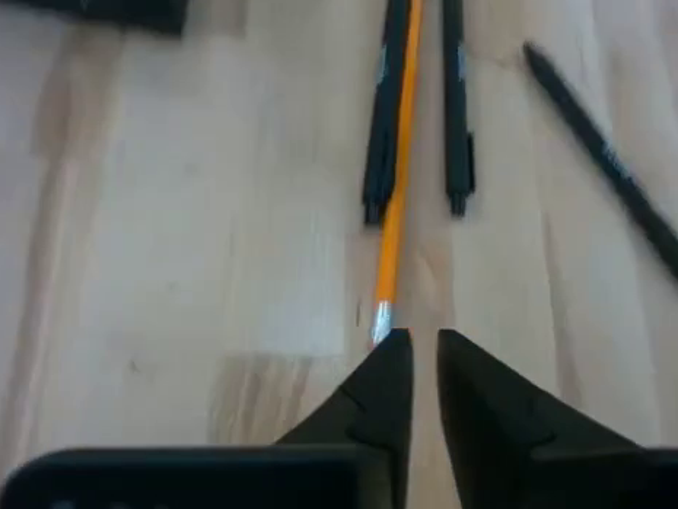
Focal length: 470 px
- To crop this photo so the orange wooden pencil at pixel (387, 274) is cut out but the black pen at pixel (675, 255) stays in, which side should be trimmed: right or left?
- Left
- If a vertical line swept across the image from left to right, which would it hit last: the orange wooden pencil at pixel (387, 274) or the black pen at pixel (675, 255)?
- The black pen
